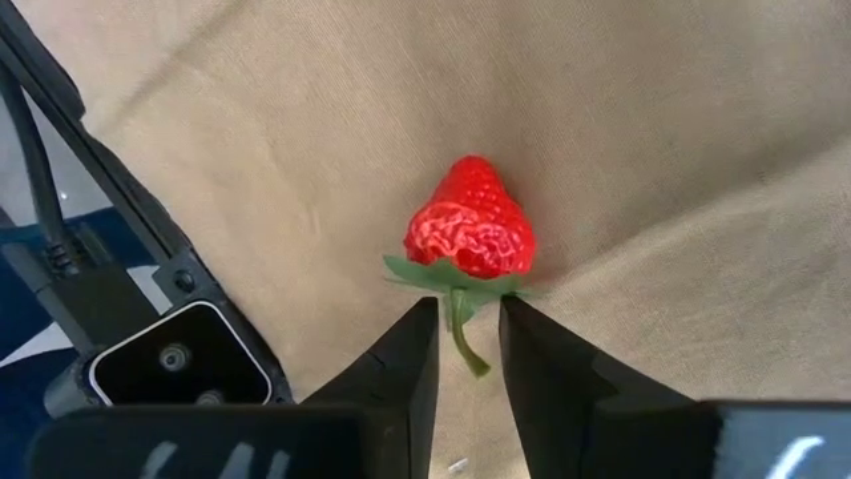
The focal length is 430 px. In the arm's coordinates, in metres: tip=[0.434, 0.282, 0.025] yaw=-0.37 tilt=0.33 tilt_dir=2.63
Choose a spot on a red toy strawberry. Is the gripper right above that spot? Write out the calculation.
Red toy strawberry: pixel (468, 228)
Where the gripper would land: (482, 302)
Error right in the image ≈ -0.003 m
Error up in the image ≈ 0.022 m
Image right, in the arm's axes = (cos(yaw), sin(yaw)) = (cos(-0.37), sin(-0.37)) = (0.932, -0.362)
Image up, in the arm's axes = (-sin(yaw), cos(yaw)) = (0.362, 0.932)
Move = error right * image right + error up * image up = -0.003 * (0.932, -0.362) + 0.022 * (0.362, 0.932) = (0.005, 0.022) m
Goal = tip + move = (0.434, 0.282) + (0.005, 0.022) = (0.439, 0.304) m
Distance to move = sqrt(0.005^2 + 0.022^2) = 0.023 m
Lined up (within 0.02 m)? 0.023 >= 0.02, so no
